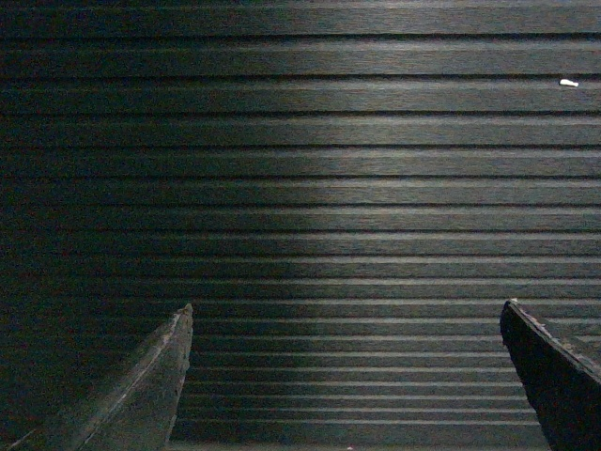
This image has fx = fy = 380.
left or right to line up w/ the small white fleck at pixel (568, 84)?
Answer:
Right.
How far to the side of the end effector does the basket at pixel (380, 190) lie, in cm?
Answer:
No basket in this image.
